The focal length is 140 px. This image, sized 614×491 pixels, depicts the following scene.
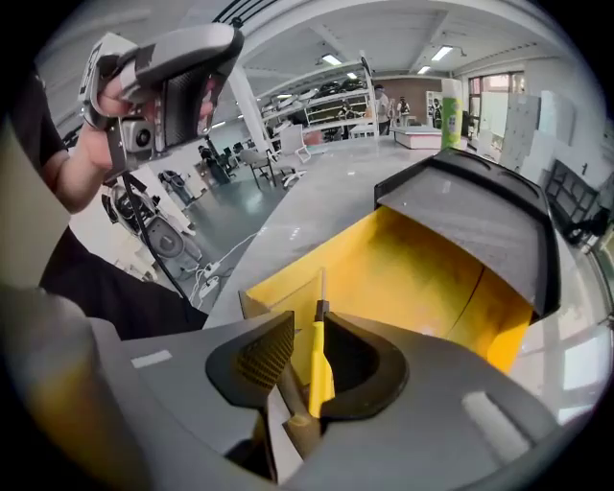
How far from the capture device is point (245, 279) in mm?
206

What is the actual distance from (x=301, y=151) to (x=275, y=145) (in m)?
1.087

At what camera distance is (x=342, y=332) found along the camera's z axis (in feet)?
0.261

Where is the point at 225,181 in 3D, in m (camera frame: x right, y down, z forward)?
(-2.689, -1.932, 4.041)

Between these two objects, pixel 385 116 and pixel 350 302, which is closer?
pixel 350 302

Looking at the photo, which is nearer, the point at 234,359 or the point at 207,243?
the point at 234,359

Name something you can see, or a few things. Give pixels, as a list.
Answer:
- screwdriver [319,369]

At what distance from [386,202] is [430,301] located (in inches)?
4.59

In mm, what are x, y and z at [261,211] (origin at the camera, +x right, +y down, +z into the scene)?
(-688, -434, 1960)

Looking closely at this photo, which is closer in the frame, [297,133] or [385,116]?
[297,133]

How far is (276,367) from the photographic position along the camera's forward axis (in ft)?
0.264

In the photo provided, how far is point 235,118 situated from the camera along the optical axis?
3984 millimetres

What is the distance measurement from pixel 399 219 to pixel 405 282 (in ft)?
0.328

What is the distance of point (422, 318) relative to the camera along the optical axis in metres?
0.108

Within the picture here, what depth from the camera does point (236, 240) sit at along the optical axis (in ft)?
5.362

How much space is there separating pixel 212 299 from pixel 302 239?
4.092 feet

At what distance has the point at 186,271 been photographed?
4.605 ft

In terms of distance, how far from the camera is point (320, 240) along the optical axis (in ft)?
0.731
